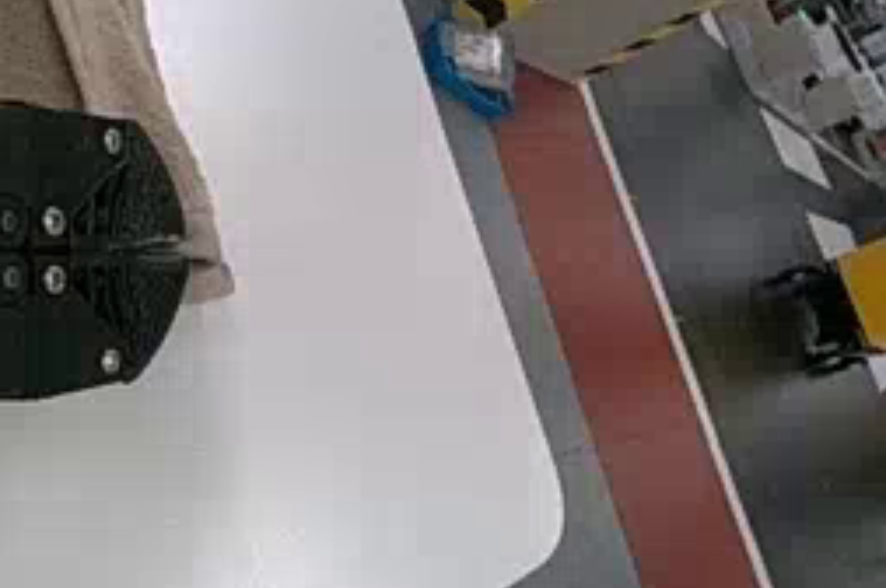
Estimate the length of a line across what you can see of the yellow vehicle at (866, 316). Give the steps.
True size ≈ 52.1 cm
Endpoints: (847, 258), (878, 351)
Size in the image = √((878 - 847)² + (351 - 258)²) = 98 px
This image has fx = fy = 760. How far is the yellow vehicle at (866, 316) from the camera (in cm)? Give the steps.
Distance from the camera = focal length · true size / size in the image = 760 · 52.1 / 98 = 404.0 cm
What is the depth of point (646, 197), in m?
3.282
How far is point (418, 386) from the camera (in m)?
0.360
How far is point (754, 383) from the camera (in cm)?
345.3
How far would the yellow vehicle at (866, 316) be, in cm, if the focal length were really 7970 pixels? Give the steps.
Distance from the camera = focal length · true size / size in the image = 7970 · 52.1 / 98 = 4237.1 cm
